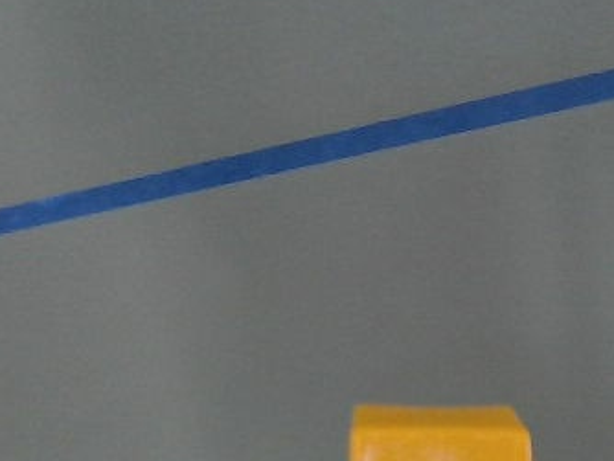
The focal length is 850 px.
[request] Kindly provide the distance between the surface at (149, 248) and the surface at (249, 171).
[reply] About 4.9 centimeters.
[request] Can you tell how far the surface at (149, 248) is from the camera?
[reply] Somewhere near 32.7 centimeters.
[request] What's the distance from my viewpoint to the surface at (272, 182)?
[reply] It's 31.4 centimeters away.
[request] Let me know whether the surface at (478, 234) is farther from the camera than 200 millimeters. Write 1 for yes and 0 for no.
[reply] 1
